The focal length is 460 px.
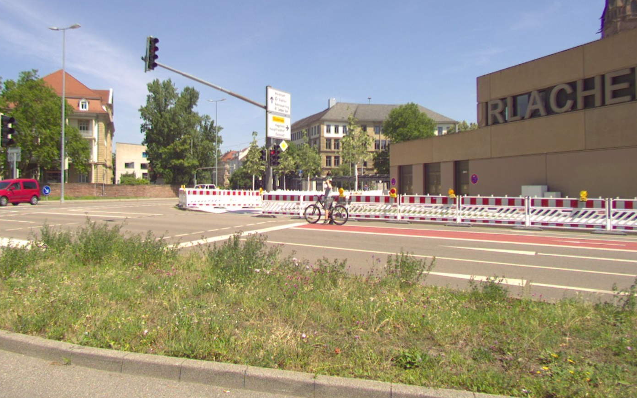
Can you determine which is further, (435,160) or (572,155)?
(435,160)

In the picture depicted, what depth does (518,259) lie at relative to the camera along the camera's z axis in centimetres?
959

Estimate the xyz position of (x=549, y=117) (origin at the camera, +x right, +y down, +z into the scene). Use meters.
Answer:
(11.03, -3.87, 23.26)

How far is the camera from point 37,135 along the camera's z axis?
62.1 m

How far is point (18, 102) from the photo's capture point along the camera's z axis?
63008mm

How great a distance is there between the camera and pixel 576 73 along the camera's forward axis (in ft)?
72.0

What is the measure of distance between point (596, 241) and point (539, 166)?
12.4 m

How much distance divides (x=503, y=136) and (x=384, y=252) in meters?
18.1

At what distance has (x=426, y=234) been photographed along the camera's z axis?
13657 millimetres

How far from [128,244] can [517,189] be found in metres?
22.0

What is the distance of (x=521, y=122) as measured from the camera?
81.5 feet

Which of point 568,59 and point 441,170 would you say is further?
point 441,170

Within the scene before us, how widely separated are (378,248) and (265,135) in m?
11.6

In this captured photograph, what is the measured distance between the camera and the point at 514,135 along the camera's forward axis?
25.2m

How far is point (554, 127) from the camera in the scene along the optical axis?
908 inches

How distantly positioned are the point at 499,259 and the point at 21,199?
3029cm

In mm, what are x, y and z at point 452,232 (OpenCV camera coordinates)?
(4055, 966, 14631)

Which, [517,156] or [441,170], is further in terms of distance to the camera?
[441,170]

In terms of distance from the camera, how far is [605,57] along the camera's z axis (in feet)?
68.2

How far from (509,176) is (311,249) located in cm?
1828

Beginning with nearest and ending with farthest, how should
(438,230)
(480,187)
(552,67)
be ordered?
(438,230), (552,67), (480,187)

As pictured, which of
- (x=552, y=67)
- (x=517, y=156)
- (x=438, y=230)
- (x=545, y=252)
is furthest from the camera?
(x=517, y=156)

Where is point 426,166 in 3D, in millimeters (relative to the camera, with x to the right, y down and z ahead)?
(7335, -2191, 32308)
